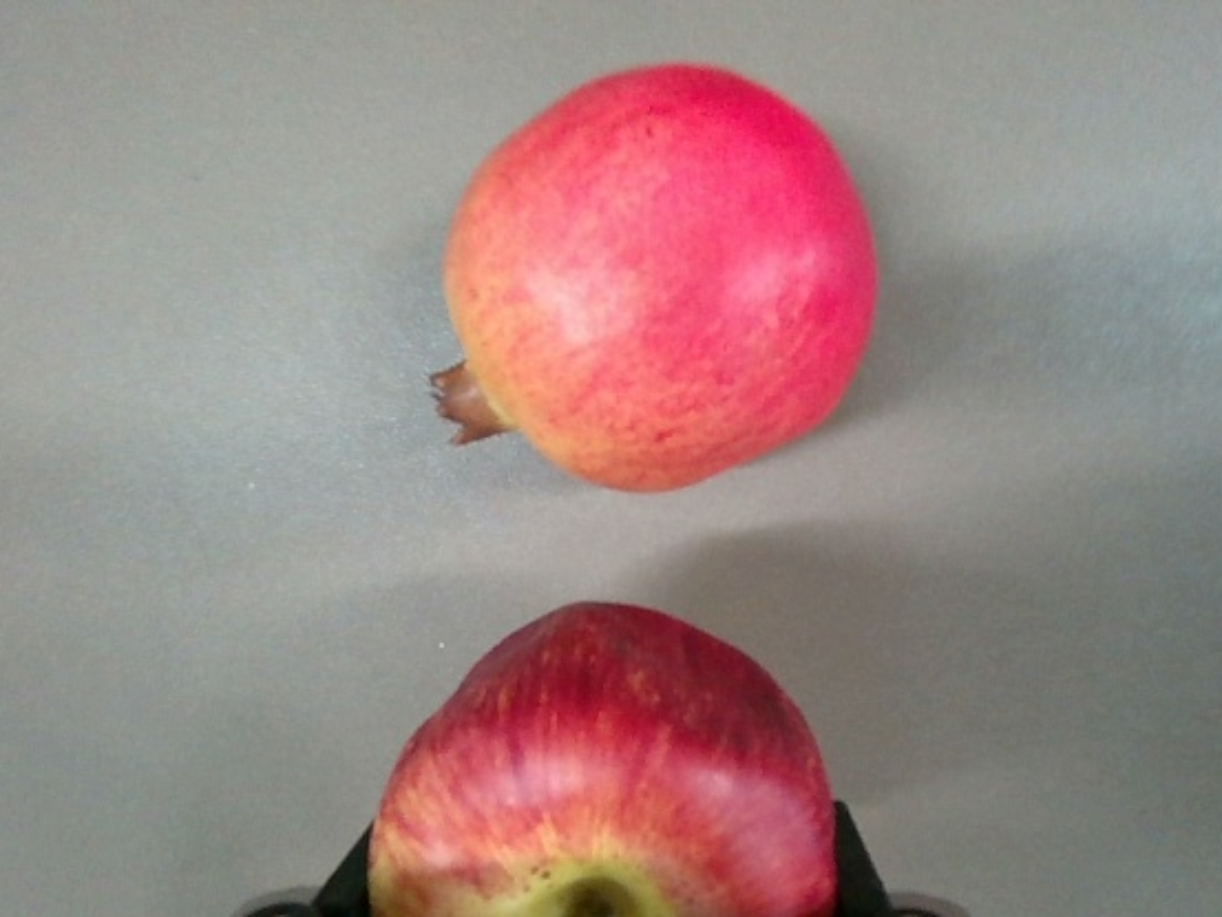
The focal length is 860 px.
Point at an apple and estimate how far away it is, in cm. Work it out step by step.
Location: (602, 849)
Edges: (372, 831), (831, 831)
Span in pixels = 831 - 372 = 459 px
Real span ≈ 6.2 cm
Distance from the camera = focal length × real span / span in pixels = 860 × 6.2 / 459 = 11.6 cm
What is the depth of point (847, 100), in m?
0.186
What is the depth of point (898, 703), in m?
0.211
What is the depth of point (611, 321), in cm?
13.0
